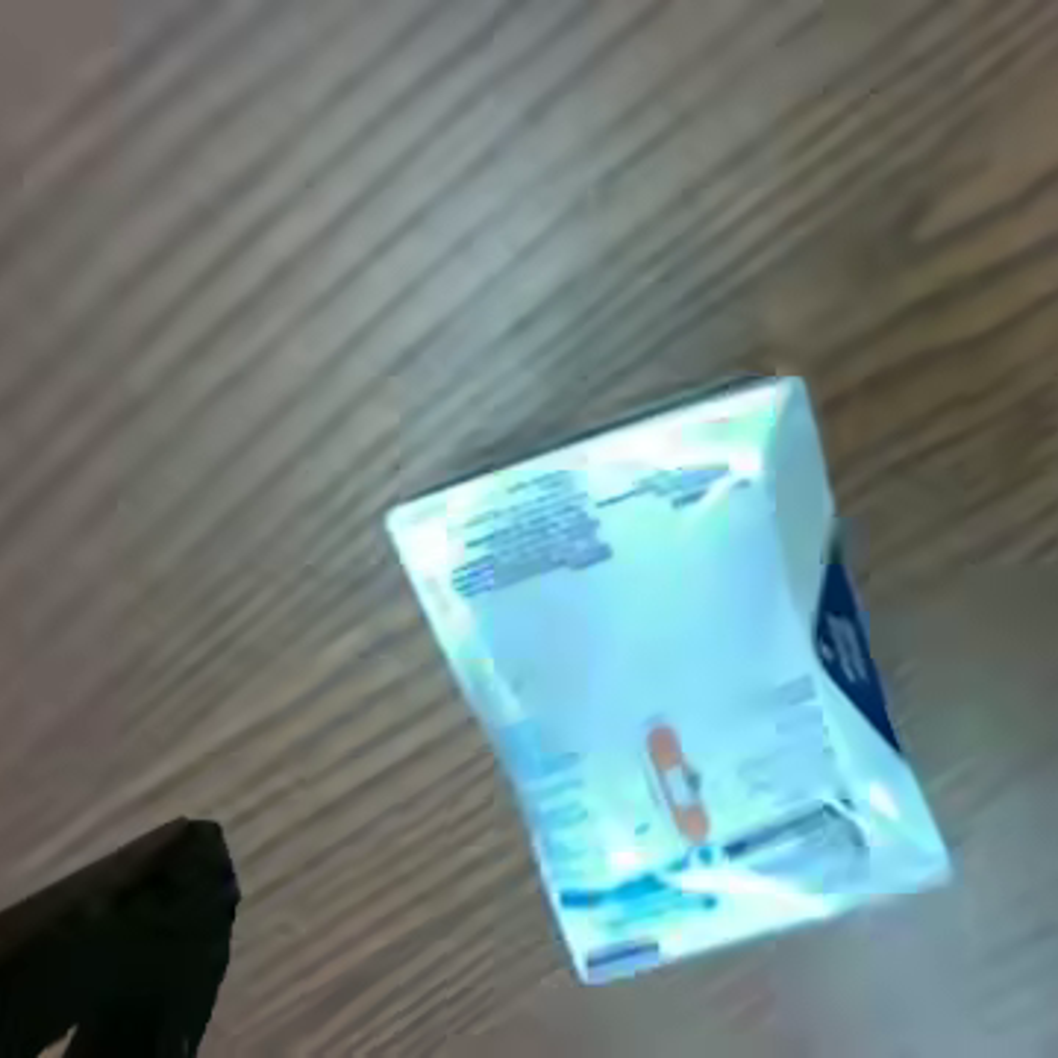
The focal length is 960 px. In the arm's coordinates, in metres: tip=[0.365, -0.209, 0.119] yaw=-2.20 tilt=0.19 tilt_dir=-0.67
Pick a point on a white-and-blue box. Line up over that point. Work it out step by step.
White-and-blue box: at (656, 662)
Where the gripper would land: (671, 609)
Offset right in the picture ≈ -0.002 m
Offset up in the picture ≈ -0.010 m
Picture right, in the arm's axes = (cos(yaw), sin(yaw)) = (cos(-2.20), sin(-2.20)) = (-0.589, -0.808)
Picture up, in the arm's axes = (-sin(yaw), cos(yaw)) = (0.808, -0.589)
Move = offset right × picture right + offset up × picture up = -0.002 × (-0.589, -0.808) + (-0.010) × (0.808, -0.589) = (-0.007, 0.008) m
Target = tip + move = (0.365, -0.209) + (-0.007, 0.008) = (0.358, -0.201) m
Length of the move = √((-0.007)² + 0.008²) = 0.011 m
Lined up before moving (within 0.02 m)? 0.011 < 0.02, so yes
